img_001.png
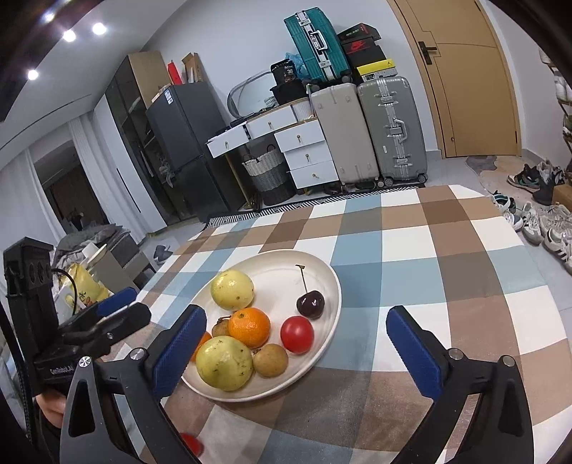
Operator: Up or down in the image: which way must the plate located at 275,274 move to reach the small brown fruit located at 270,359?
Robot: down
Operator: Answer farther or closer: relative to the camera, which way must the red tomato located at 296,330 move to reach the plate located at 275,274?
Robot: farther
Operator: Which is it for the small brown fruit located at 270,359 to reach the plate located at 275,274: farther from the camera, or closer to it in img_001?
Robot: farther
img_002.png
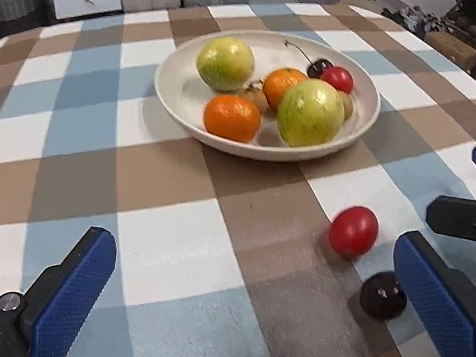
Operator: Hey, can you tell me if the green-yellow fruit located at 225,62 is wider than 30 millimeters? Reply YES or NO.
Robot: YES
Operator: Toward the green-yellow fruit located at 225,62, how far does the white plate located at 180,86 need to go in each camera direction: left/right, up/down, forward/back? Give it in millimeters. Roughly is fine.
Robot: right 57 millimeters, then up 21 millimeters, then back 36 millimeters
